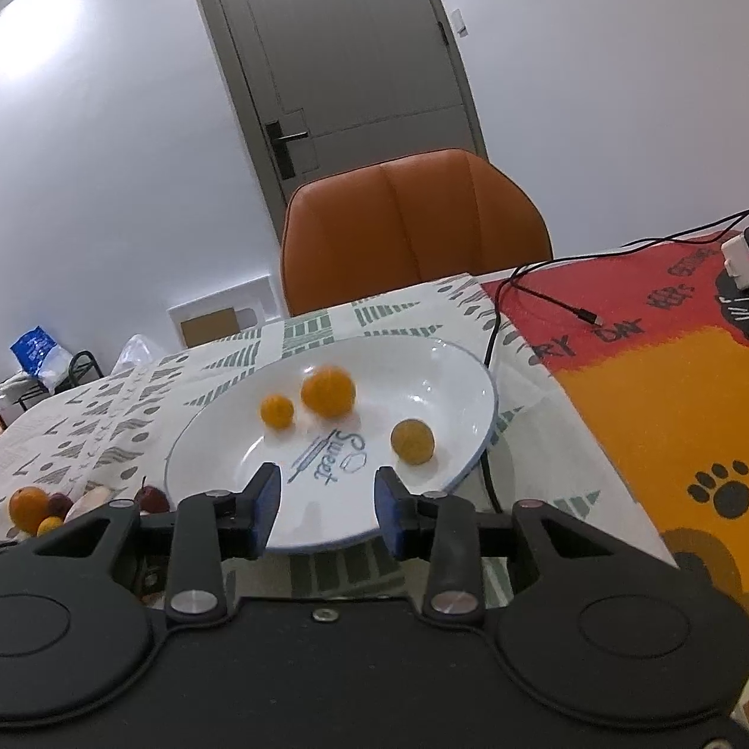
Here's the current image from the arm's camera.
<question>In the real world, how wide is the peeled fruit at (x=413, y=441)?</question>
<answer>27 millimetres.</answer>
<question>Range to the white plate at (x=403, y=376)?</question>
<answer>312 millimetres.</answer>
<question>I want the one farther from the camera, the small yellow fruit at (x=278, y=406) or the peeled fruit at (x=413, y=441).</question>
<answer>The small yellow fruit.</answer>
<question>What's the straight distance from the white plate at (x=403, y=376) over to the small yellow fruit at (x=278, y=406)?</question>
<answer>92 millimetres.</answer>
